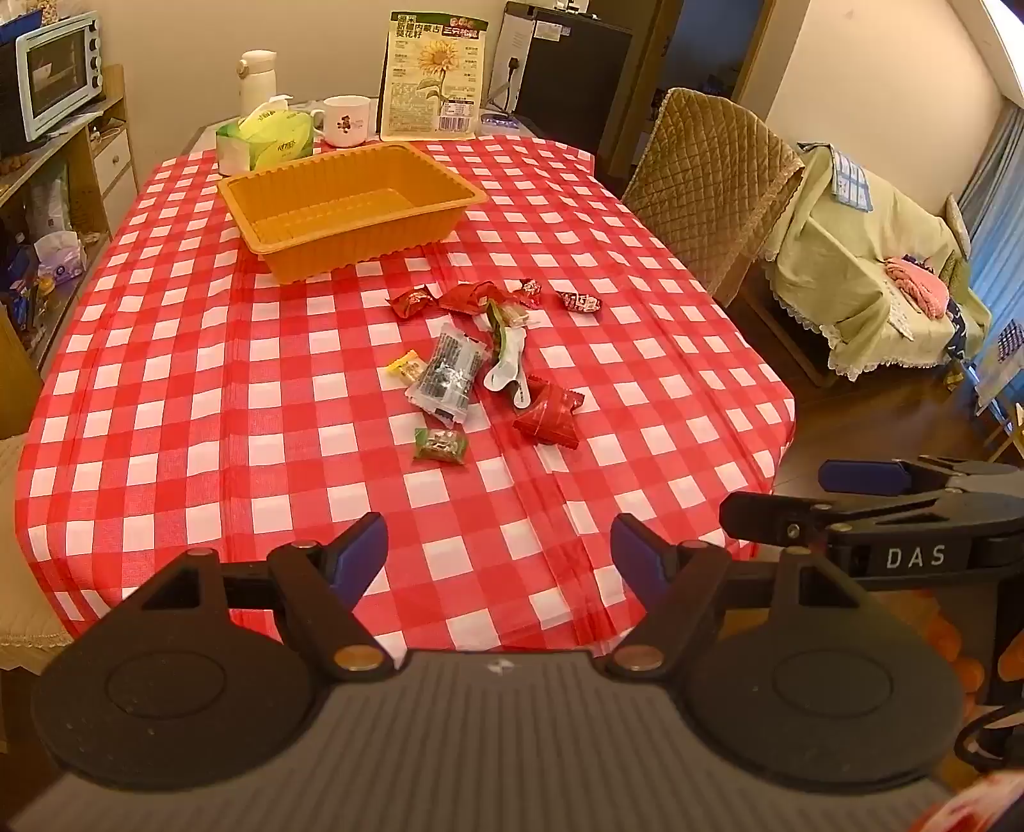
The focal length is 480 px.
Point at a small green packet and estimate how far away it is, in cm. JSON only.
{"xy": [439, 444], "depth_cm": 35.1}
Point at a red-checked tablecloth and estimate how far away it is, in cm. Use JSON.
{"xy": [191, 416], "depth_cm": 33.4}
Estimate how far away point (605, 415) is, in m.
0.42
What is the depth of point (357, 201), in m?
0.59
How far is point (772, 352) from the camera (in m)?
1.92
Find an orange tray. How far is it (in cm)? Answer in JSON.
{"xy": [352, 208], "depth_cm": 57.7}
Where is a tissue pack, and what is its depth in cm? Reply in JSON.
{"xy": [265, 137], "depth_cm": 57.2}
